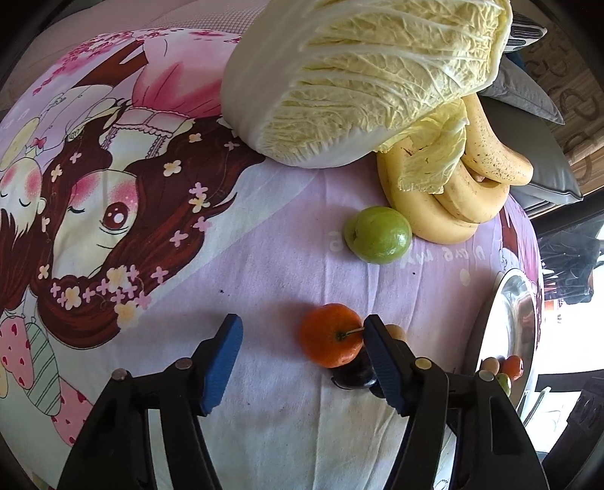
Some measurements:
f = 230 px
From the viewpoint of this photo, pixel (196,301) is 12.1 centimetres away.
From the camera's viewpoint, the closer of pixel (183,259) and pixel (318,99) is pixel (318,99).
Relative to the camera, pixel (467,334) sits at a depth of 18.4 centimetres.
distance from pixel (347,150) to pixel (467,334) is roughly 21.3 centimetres
